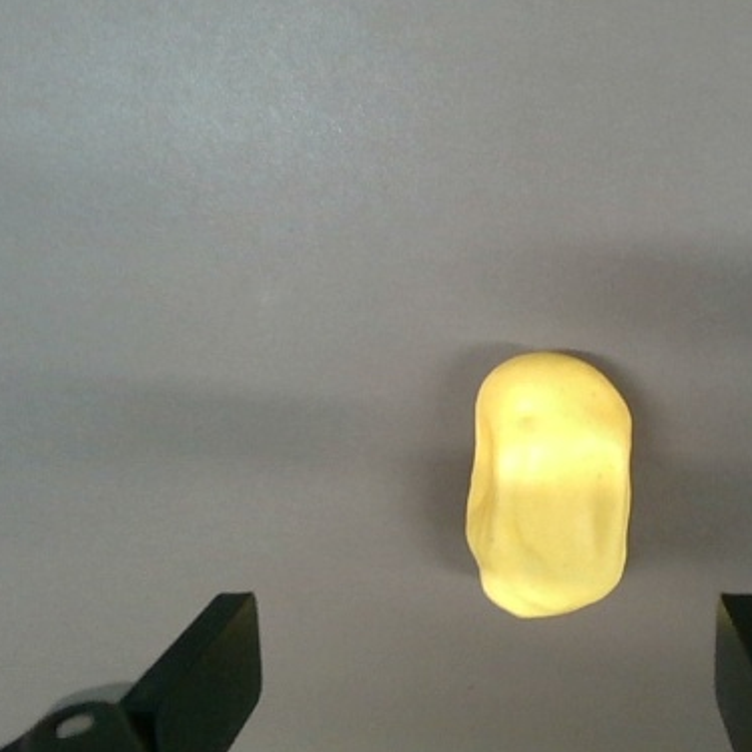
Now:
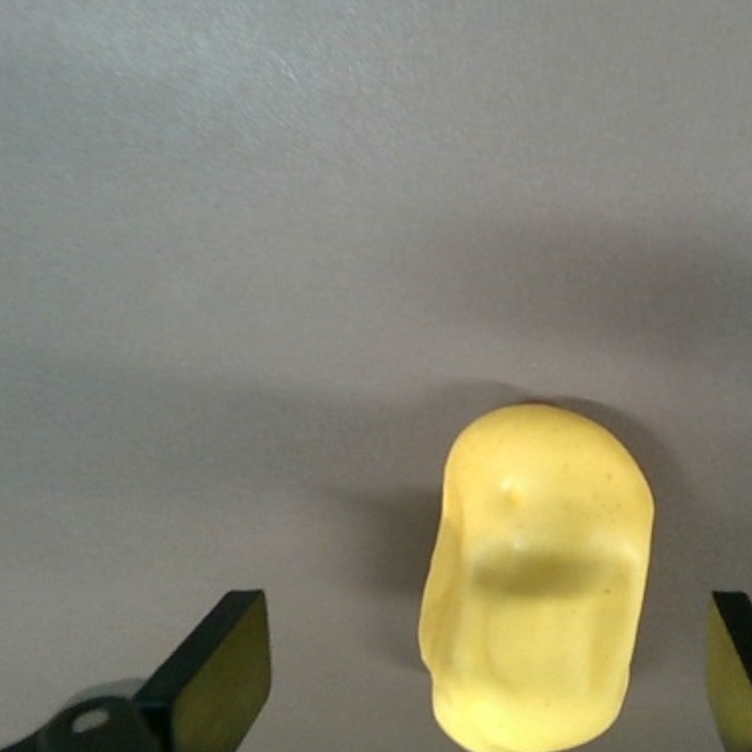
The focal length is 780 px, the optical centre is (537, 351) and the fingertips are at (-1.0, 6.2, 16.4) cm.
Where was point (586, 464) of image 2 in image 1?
[577, 388]
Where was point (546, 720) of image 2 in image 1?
[567, 580]
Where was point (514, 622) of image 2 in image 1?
[534, 505]
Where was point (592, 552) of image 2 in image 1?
[586, 449]
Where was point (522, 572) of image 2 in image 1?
[538, 469]
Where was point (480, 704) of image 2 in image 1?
[517, 571]
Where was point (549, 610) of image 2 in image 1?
[560, 494]
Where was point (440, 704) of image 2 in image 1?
[486, 577]
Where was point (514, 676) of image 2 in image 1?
[539, 546]
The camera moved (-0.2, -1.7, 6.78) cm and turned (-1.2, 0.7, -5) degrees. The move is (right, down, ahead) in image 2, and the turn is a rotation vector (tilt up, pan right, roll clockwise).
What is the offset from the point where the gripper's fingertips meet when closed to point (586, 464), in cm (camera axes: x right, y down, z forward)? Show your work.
Match in image 1: (577, 388)
Lens distortion: small
With the camera's turn undone = (577, 388) rotated by (1.2, -0.7, 5) degrees = (565, 375)
Shift in y = 375 - 464 = -89 px
Pixels from centre = 375 - 351 = 24 px
Depth = (focal length * move down - pixels from centre * move ahead) / shift = (780 * (-1.7) - 24 * 6.78) / (-89) = (-1326 - 162.72) / (-89) = -1488.72 / (-89) = 16.7 cm
Right of the camera = (x - centre x) * depth / focal length = (586 - 537) * 16.7 / 780 = 1.0 cm
Down from the camera = (y - centre y) * depth / focal length = (464 - 351) * 16.7 / 780 = 2.4 cm
From the fingertips = (right, down, depth) - fingertips = (1.0, 2.4, 16.7) - (-1.0, 6.2, 16.4) = (2.0, -3.8, 0.3) cm
Is that point where the fingertips would close? no
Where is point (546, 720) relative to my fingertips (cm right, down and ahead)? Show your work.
Match in image 1: (567, 580)
Lens distortion: small
With the camera's turn undone = (567, 580) rotated by (1.2, -0.7, 5) degrees = (538, 564)
Shift in y = 564 - 720 = -156 px
Pixels from centre = 564 - 351 = 213 px
Depth = (focal length * move down - pixels from centre * move ahead) / shift = (780 * (-1.7) - 213 * 6.78) / (-156) = (-1326 - 1444.14) / (-156) = -2770.14 / (-156) = 17.8 cm
Right of the camera = (x - centre x) * depth / focal length = (546 - 537) * 17.8 / 780 = 0.2 cm
Down from the camera = (y - centre y) * depth / focal length = (720 - 351) * 17.8 / 780 = 8.4 cm
From the fingertips = (right, down, depth) - fingertips = (0.2, 8.4, 17.8) - (-1.0, 6.2, 16.4) = (1.2, 2.2, 1.4) cm
Is that point where the fingertips would close? no
